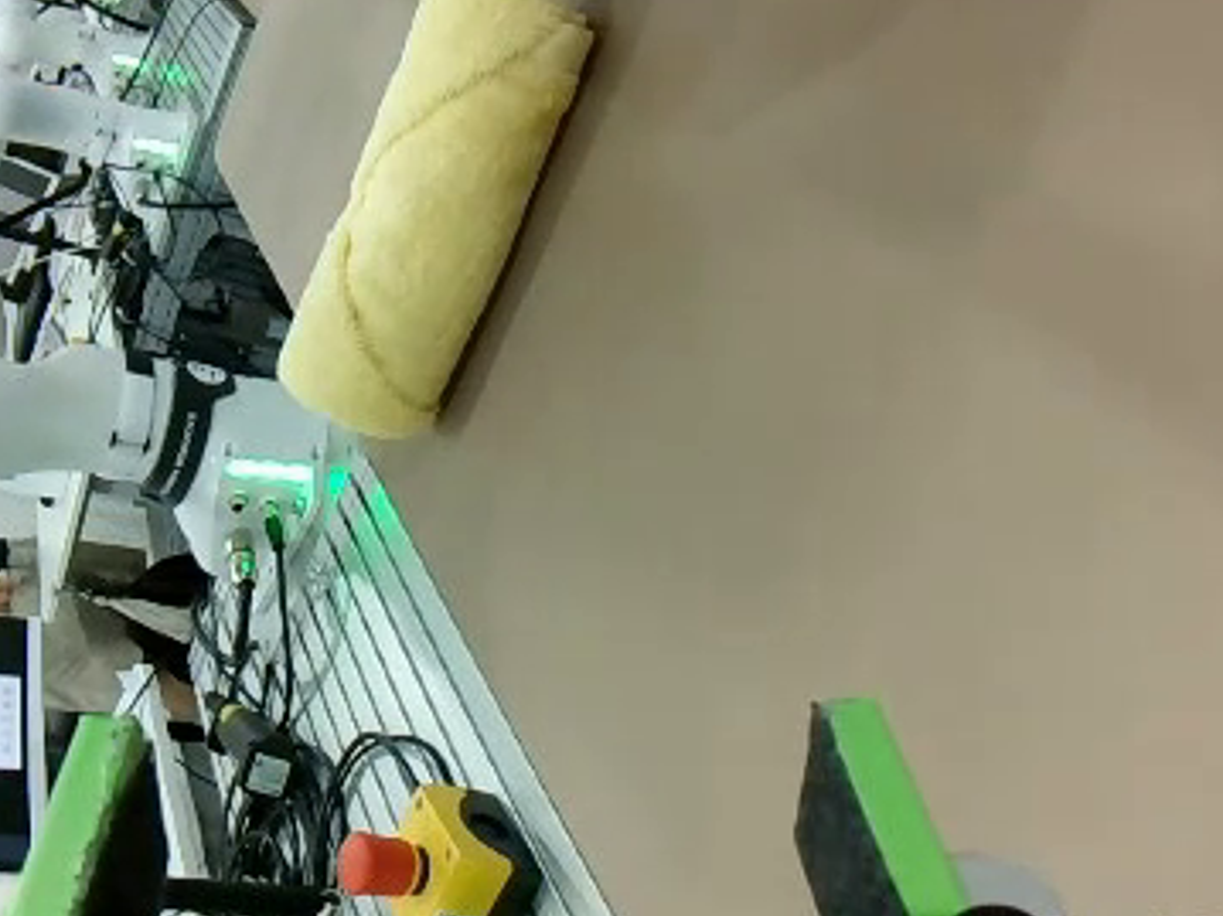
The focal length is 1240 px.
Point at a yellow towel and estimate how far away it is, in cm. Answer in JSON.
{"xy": [430, 175], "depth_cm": 52.0}
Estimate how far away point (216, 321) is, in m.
2.25
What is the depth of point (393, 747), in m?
0.87
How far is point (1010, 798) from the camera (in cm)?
26.8
